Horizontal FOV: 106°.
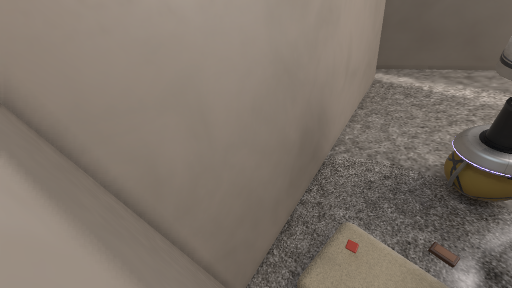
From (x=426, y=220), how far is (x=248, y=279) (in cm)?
111.1

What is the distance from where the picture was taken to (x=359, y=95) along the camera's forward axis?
2097 mm

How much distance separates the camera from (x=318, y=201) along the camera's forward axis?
4.645 ft

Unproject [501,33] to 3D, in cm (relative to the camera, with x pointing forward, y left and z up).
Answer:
(185.9, -235.9, 106.2)

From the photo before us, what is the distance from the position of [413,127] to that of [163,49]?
80.86 inches

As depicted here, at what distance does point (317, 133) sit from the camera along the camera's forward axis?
1405mm

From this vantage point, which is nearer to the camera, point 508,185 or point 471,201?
point 508,185

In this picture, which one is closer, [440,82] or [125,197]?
[125,197]

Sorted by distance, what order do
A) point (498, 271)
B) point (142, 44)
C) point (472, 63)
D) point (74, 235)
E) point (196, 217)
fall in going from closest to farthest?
point (74, 235), point (142, 44), point (196, 217), point (498, 271), point (472, 63)

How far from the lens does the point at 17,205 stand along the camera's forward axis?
0.335 feet

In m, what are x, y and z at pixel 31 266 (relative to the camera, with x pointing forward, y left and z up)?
(0.074, 0.086, -0.047)

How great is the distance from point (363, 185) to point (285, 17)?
48.55 inches

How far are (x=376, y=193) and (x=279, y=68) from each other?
3.678 ft

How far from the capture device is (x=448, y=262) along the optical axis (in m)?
0.538

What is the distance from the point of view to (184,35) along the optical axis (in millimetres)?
501

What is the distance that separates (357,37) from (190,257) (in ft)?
6.157

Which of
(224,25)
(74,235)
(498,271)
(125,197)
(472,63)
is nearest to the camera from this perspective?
(74,235)

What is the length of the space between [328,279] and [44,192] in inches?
45.80

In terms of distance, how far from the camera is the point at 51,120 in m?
0.354

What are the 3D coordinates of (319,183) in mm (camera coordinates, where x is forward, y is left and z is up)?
(1528, -502, -312)

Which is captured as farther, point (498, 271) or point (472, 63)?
point (472, 63)

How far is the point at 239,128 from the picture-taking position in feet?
2.458

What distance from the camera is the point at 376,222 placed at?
1.213 meters
